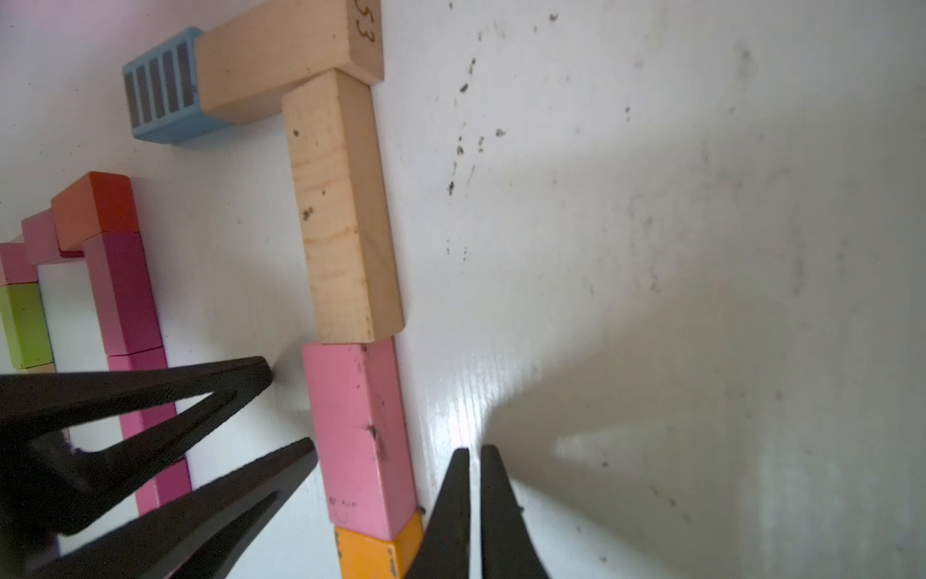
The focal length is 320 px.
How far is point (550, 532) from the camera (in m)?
0.099
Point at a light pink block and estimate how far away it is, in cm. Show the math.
Pixel: (358, 435)
Opposite edges: (348, 344), (375, 538)
Apparent span = √((375 - 348)² + (538 - 344)²) = 196 px
Physical span ≈ 6.1 cm
Distance from the camera = focal length × physical span / apparent span = 320 × 6.1 / 196 = 10.0 cm
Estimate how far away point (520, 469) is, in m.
0.100
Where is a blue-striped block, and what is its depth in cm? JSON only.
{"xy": [160, 95], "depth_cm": 13.2}
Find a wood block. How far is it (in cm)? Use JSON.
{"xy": [280, 54], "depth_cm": 10.2}
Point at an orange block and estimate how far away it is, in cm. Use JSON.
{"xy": [375, 551], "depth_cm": 10.9}
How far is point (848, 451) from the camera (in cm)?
6.9
